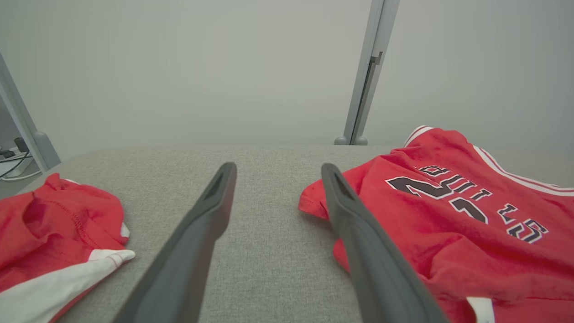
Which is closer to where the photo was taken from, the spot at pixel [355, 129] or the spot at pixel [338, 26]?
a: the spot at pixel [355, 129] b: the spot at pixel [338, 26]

b

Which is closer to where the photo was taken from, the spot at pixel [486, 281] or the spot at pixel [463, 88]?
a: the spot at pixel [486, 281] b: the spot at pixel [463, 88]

a

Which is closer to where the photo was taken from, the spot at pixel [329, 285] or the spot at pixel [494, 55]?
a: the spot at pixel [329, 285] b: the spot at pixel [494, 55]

a

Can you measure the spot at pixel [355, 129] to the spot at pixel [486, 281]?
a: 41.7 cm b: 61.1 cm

b

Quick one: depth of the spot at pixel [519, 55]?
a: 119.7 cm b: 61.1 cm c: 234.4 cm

b

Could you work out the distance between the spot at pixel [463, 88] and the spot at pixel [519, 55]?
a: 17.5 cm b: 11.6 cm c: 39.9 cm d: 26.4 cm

a

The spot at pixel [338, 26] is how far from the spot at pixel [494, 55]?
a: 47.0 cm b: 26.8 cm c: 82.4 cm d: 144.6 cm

a

